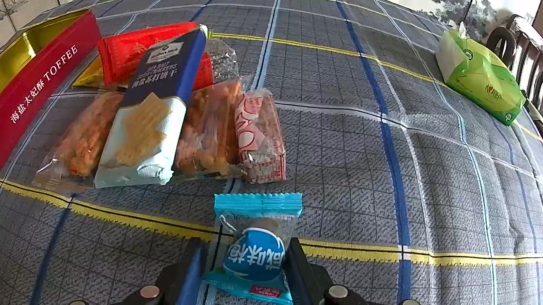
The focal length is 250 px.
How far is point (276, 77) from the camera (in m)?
0.203
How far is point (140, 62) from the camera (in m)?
0.161
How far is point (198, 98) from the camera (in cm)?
16.1
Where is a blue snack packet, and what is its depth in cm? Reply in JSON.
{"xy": [262, 222], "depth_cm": 11.4}
